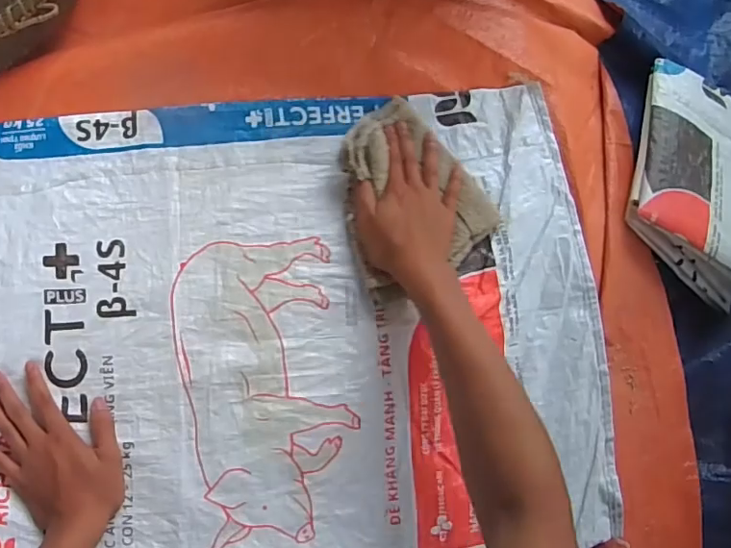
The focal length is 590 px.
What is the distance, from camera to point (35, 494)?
42.7 centimetres

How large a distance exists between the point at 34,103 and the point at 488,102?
0.502 m

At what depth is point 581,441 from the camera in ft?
1.830

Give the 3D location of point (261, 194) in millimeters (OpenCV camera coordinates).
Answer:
(-102, -78, 573)

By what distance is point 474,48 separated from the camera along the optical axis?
65.1 centimetres

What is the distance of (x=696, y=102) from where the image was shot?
2.234ft

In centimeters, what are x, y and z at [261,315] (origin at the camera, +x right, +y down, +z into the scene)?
(-9.6, 3.9, 54.2)

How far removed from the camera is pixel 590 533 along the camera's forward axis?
523 millimetres

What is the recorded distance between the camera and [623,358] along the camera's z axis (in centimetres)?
62.2

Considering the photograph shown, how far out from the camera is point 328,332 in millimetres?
556

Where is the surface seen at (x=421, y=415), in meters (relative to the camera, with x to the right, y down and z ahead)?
(0.059, 0.132, 0.554)

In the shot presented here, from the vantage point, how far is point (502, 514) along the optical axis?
1.268 feet

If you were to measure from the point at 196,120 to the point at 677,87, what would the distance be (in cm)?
62.6

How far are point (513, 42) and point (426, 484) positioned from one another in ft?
1.626

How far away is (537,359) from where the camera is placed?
594 mm
